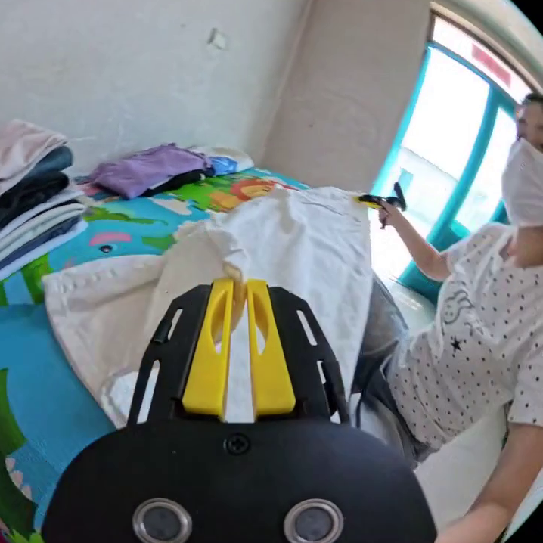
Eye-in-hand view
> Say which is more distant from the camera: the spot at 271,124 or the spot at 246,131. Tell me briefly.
The spot at 271,124 is the more distant one.
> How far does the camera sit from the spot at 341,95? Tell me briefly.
1400mm from the camera.
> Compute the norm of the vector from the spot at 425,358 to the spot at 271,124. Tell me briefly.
2024mm or so.
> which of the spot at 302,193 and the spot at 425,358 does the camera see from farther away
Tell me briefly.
The more distant is the spot at 302,193.
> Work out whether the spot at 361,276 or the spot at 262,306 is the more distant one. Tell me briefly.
The spot at 361,276, it's more distant.
